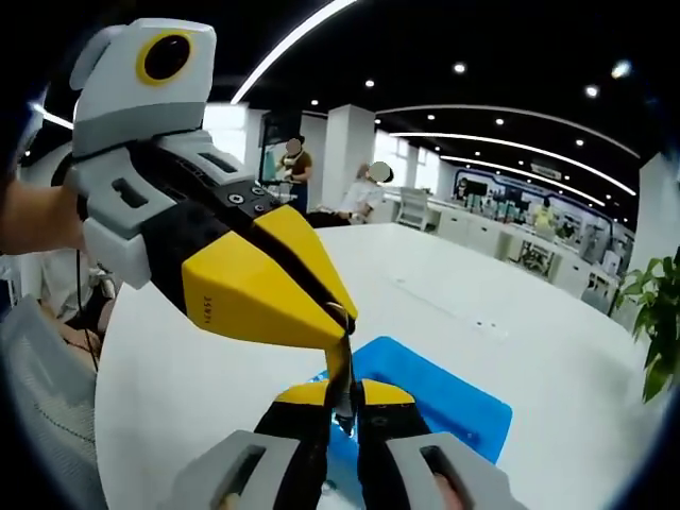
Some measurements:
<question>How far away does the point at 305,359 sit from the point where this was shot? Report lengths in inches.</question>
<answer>10.4 in</answer>
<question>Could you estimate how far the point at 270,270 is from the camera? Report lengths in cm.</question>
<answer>6.2 cm</answer>
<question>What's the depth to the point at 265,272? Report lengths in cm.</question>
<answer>6.1 cm</answer>
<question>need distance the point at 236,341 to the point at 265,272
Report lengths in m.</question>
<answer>0.264 m</answer>
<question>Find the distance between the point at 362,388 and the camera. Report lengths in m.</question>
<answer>0.088 m</answer>
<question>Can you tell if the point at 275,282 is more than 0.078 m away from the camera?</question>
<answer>no</answer>
